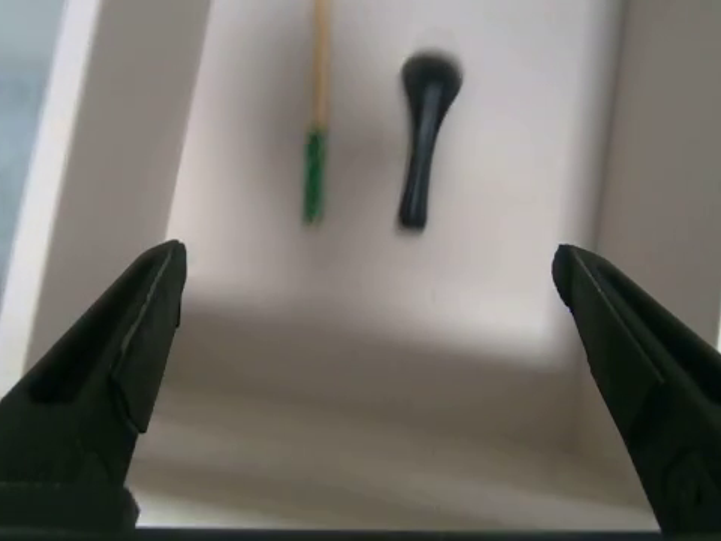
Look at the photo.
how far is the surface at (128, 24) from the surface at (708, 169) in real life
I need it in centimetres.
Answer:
They're about 34.3 centimetres apart.
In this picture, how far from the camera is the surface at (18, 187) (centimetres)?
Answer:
The camera is 79.4 centimetres from the surface at (18, 187).
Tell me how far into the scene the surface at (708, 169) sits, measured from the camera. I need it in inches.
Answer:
Approximately 10.5 inches.
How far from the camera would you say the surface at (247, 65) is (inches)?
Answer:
It's about 15.9 inches away.
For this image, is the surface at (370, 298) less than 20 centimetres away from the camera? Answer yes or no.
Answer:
no
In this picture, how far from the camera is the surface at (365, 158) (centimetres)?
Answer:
It's 40.8 centimetres away.
